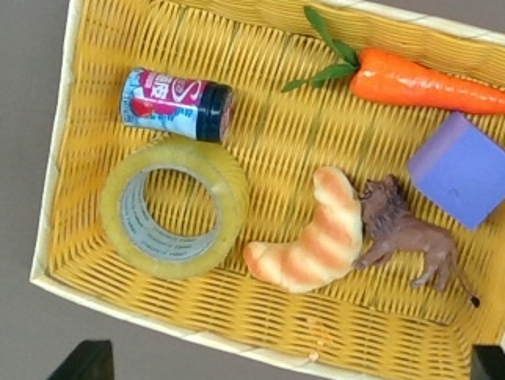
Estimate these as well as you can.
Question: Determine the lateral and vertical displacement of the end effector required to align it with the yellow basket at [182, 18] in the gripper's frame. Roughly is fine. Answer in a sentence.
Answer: Move the gripper 4 inches left and 5 inches up.

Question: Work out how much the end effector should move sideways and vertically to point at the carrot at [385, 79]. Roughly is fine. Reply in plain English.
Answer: 2 inches right and 3 inches up to line up with the carrot at [385, 79].

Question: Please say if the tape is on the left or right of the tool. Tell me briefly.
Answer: left

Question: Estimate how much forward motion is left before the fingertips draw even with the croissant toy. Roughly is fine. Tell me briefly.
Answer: About 13 inches, forward only.

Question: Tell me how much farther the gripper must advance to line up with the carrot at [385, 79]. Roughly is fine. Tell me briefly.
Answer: Around 12 inches forward.

